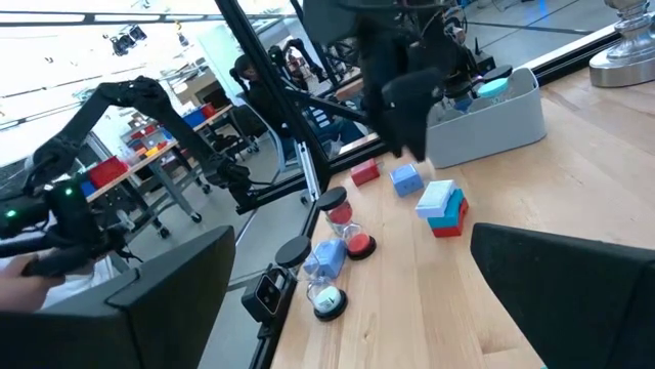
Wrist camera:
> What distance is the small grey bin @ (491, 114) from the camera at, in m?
0.501 m
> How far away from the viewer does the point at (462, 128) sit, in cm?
52.6 cm
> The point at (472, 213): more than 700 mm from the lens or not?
No
